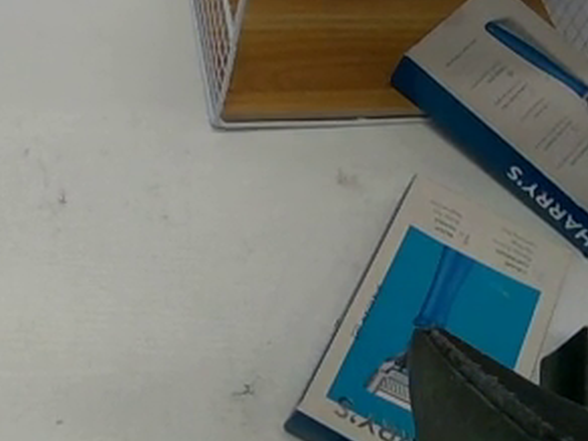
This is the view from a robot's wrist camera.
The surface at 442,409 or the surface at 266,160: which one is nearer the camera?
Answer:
The surface at 442,409.
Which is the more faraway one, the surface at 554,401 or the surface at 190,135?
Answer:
The surface at 190,135.
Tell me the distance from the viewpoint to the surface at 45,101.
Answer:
533 millimeters.
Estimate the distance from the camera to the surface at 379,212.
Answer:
545 millimeters.
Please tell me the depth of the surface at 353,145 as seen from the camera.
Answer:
570 millimeters.
